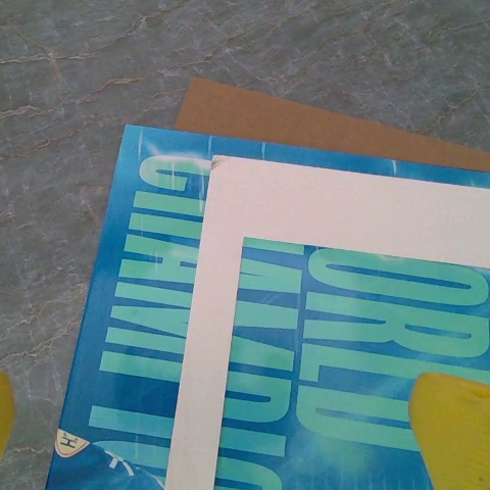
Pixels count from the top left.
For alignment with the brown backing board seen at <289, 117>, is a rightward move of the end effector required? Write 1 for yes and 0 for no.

1

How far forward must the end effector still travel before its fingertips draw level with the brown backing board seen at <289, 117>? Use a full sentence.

Counting only the direction the gripper points, the brown backing board seen at <289, 117> is ahead of the jaw tips by 19.8 cm.

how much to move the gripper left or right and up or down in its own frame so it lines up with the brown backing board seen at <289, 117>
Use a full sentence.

The in-plane displacement from the gripper axis to the brown backing board seen at <289, 117> amounts to 5.0 cm right and 3.2 cm up.

